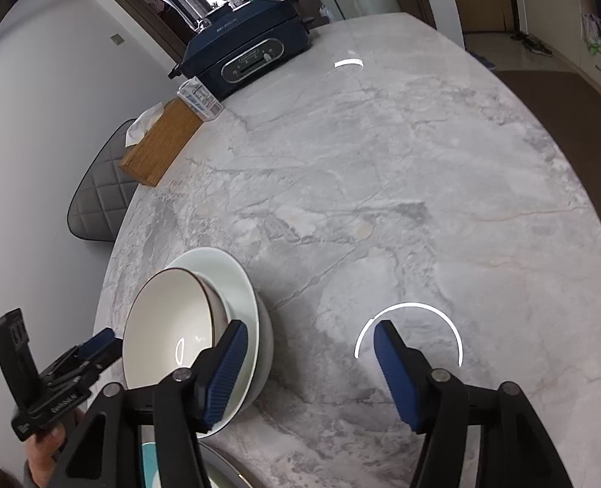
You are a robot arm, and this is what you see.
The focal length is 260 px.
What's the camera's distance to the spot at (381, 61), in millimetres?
341 millimetres
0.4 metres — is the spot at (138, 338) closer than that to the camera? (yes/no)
yes
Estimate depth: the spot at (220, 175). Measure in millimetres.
368 millimetres
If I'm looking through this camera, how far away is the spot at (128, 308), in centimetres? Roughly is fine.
35 centimetres
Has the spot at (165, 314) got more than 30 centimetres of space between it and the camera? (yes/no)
no
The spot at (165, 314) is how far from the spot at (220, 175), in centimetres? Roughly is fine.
24 centimetres
